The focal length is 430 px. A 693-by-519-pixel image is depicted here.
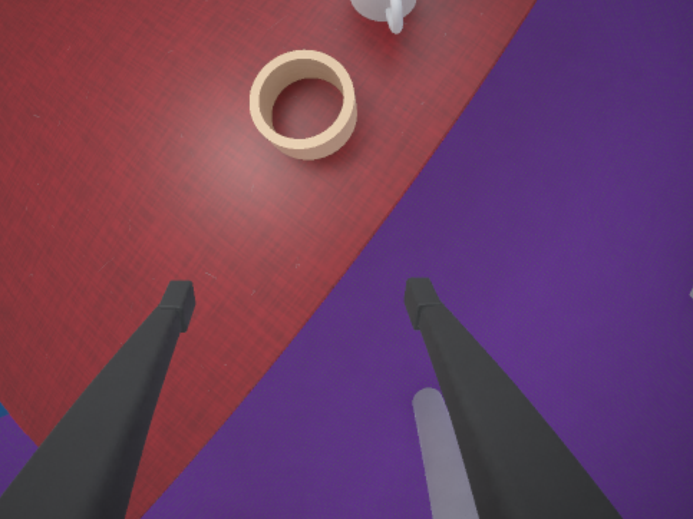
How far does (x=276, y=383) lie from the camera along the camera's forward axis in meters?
1.254

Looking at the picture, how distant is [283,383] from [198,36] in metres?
1.046

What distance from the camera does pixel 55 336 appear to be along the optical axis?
0.434m

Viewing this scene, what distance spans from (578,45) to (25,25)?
4.796 ft

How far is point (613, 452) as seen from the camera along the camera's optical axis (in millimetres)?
1184

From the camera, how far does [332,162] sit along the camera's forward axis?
0.404 metres

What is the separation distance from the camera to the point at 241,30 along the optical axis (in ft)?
1.330

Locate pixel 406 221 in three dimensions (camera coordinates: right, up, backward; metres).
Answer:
(0.170, 0.106, -1.211)

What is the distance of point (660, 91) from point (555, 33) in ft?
1.402

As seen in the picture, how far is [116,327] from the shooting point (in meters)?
0.426

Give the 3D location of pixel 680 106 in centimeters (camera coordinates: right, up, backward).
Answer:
(117.6, 48.8, -112.7)

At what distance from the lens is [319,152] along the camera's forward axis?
0.381 metres

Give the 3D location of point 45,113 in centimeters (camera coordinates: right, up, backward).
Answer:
(-37.4, 18.0, -42.7)

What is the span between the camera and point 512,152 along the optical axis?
1.182 metres

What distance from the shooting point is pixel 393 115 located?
0.398 m
